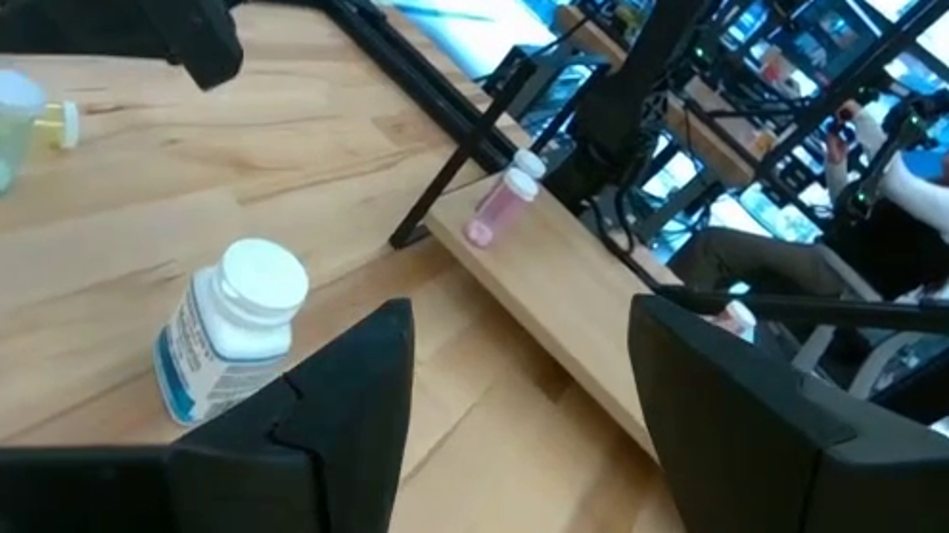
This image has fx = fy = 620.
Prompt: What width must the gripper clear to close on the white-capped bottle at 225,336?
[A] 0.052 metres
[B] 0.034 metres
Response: [A]

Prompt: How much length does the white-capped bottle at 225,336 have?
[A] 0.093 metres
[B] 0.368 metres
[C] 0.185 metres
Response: [A]

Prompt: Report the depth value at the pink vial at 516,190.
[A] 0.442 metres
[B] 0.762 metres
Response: [A]

